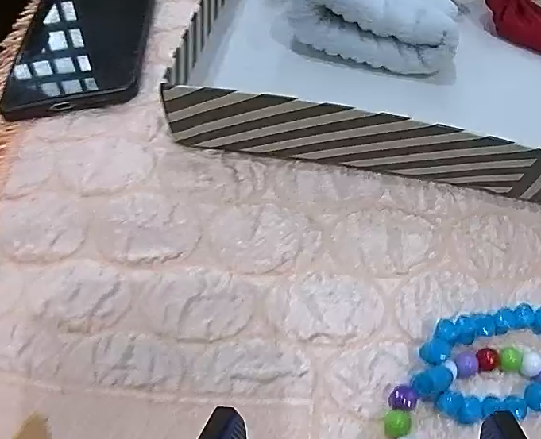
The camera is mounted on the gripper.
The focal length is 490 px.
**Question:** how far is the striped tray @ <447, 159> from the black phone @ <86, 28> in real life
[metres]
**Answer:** 0.198 m

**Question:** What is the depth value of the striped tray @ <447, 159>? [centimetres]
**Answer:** 18.1 cm

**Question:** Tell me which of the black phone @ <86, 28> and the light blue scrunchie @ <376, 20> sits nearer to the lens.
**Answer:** The light blue scrunchie

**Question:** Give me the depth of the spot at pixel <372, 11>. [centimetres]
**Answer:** 20.8 cm

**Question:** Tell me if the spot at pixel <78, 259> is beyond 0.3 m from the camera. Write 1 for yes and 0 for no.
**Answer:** 0

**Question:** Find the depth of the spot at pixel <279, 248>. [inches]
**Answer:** 7.2 in

